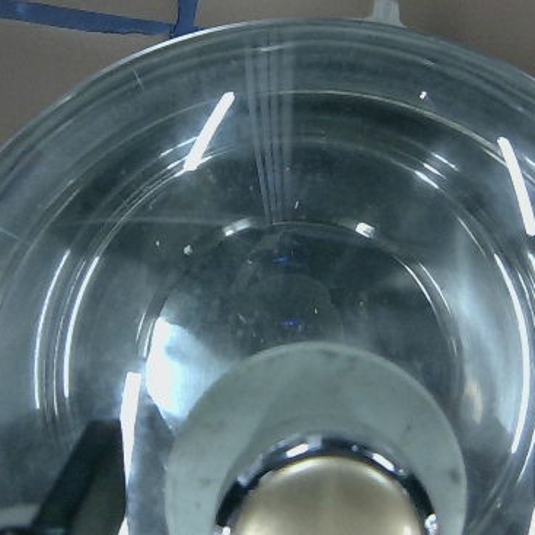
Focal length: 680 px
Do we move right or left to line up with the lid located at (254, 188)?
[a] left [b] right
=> [a]
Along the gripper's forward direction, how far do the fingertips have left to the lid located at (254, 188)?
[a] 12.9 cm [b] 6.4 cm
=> [b]
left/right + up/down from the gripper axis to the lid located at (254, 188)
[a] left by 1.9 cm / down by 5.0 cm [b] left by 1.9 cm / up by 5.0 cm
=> [b]
